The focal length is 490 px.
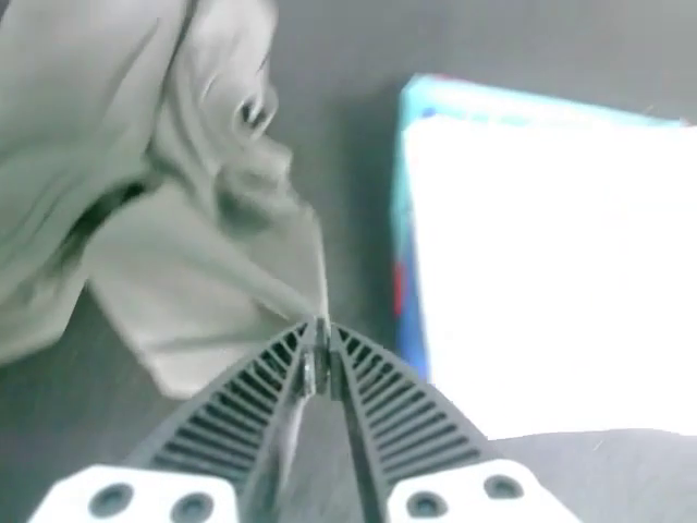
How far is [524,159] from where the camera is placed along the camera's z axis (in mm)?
230

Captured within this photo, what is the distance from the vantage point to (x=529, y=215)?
0.230 metres

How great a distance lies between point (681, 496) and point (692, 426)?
9.0cm

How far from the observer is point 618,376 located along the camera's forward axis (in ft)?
0.773

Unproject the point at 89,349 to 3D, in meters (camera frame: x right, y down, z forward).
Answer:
(-0.141, 0.053, 0.277)

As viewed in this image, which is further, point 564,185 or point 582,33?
point 582,33

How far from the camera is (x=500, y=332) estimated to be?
0.750 feet

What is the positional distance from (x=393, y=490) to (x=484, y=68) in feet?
0.991

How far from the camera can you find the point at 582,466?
0.955 feet

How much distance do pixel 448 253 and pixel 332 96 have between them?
0.441 feet

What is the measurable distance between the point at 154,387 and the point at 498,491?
0.830ft

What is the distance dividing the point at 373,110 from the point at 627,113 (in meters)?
0.165

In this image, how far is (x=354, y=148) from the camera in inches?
11.89

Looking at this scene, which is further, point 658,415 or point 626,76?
point 626,76

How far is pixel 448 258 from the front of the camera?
0.226m

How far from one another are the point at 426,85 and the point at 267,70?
3.81 inches

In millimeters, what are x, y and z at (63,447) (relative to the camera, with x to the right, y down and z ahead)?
(-152, 105, 270)

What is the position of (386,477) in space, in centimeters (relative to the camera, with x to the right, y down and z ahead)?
(0.6, 3.0, 6.6)

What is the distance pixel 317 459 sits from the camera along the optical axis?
281 mm

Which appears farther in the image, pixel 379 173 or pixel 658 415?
pixel 379 173

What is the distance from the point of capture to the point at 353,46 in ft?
1.005
